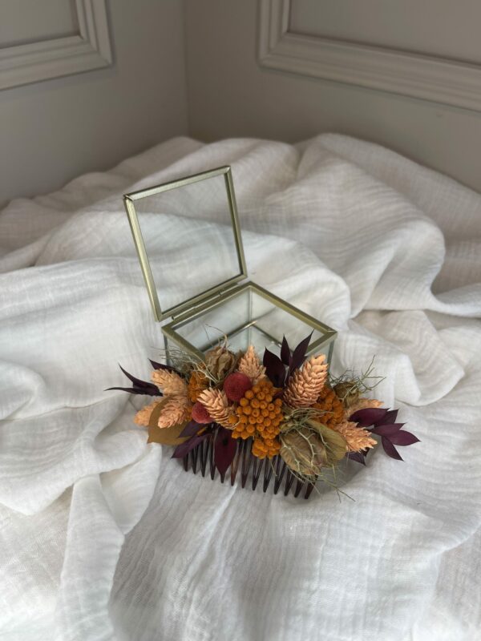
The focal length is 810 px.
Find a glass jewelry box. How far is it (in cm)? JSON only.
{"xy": [208, 272], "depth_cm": 44.7}
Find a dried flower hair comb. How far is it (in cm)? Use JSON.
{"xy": [265, 417], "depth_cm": 35.9}
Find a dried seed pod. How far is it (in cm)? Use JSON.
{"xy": [303, 452], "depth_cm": 36.0}
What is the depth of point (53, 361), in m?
0.434
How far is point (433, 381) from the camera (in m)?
0.442
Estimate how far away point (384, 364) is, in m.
0.427
